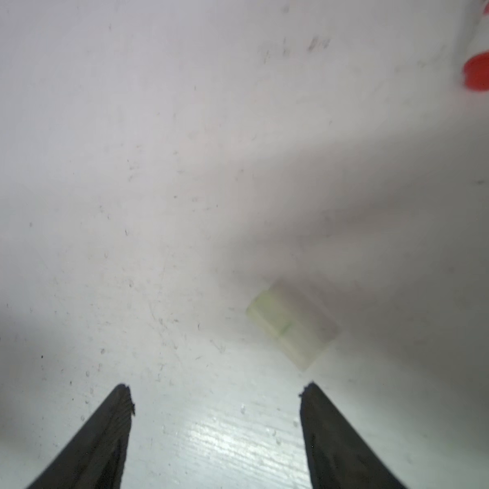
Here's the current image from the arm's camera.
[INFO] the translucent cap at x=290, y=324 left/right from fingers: 38 mm to the right
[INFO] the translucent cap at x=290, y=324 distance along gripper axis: 42 mm
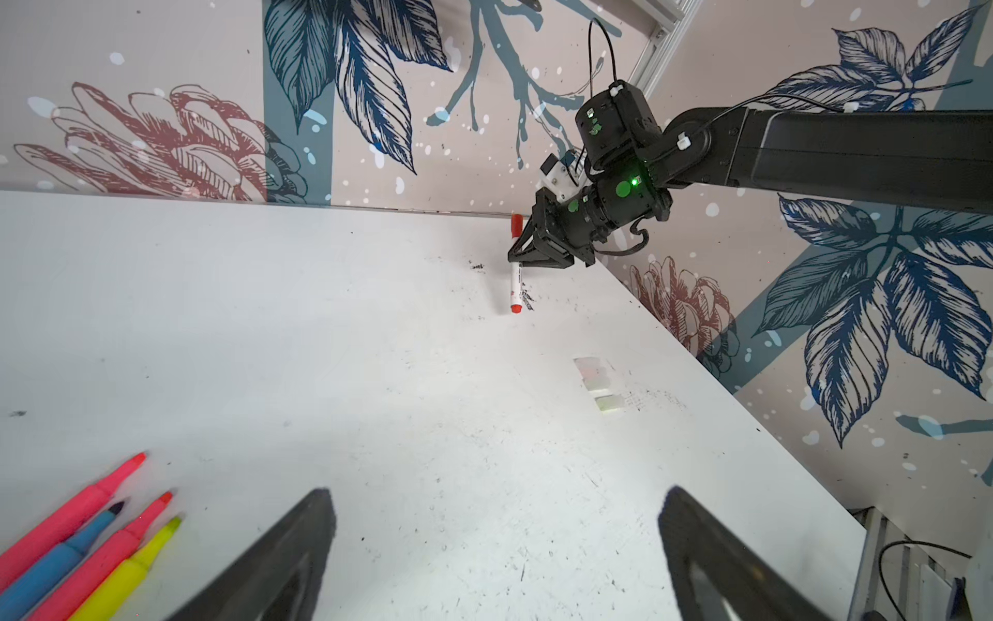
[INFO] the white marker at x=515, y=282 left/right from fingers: 38 mm to the right
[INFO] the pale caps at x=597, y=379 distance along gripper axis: 327 mm
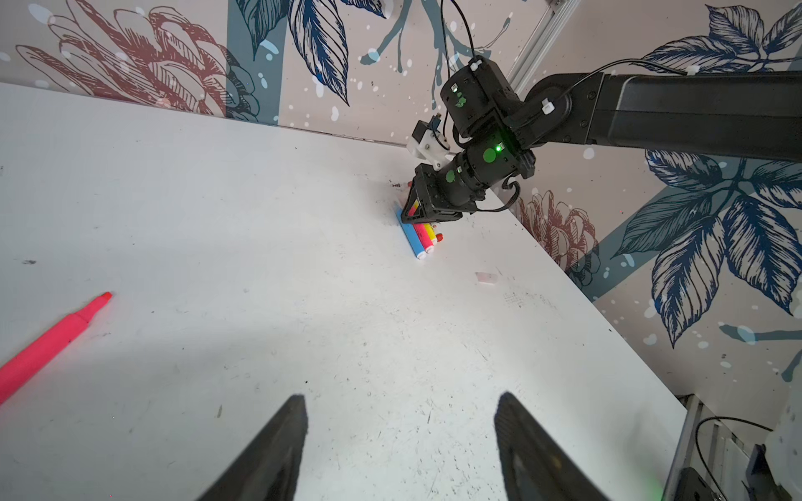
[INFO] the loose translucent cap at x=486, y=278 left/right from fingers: 155 mm to the right
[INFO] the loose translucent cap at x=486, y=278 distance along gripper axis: 350 mm
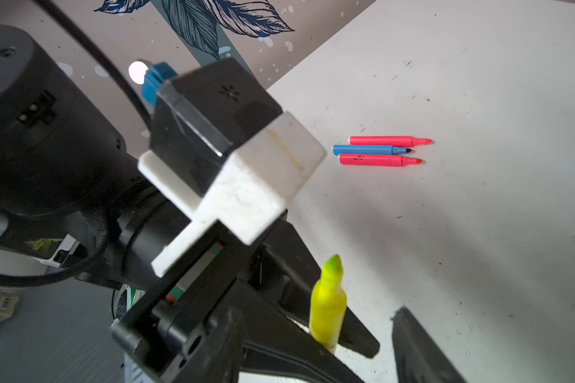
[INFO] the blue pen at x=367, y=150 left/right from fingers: 77 mm to the right
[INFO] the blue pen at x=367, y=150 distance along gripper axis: 302 mm
